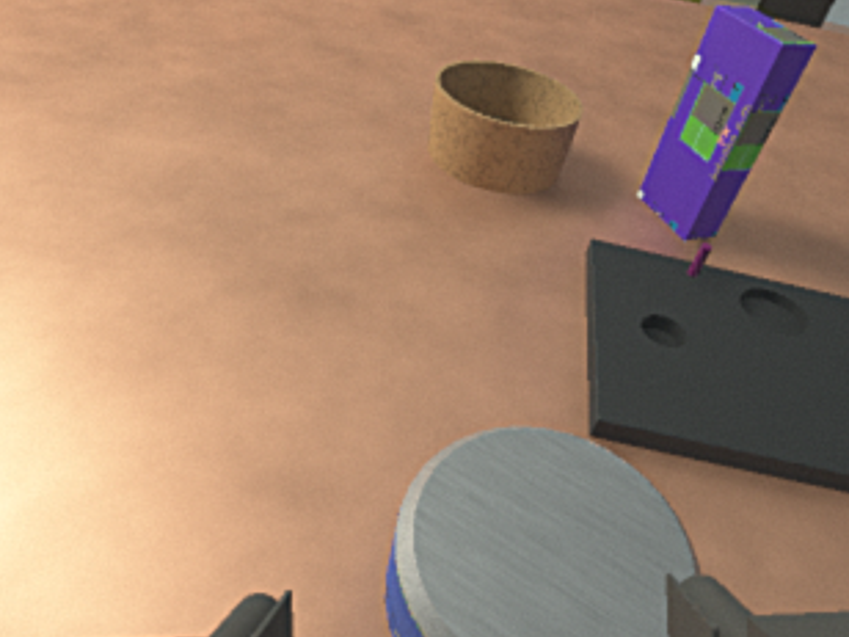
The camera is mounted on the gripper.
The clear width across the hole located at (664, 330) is 2 cm.
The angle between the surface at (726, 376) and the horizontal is 0°.
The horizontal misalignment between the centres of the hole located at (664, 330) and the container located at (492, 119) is 17 cm.
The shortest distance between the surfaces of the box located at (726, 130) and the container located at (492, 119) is 5 cm.
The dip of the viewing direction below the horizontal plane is 41°.
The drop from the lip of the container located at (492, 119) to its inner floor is 3 cm.
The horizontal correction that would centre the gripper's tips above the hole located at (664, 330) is 19 cm.
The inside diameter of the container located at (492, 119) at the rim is 8 cm.
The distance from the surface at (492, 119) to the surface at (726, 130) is 12 cm.
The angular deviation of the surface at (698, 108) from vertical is 0°.
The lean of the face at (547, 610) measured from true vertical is 90°.
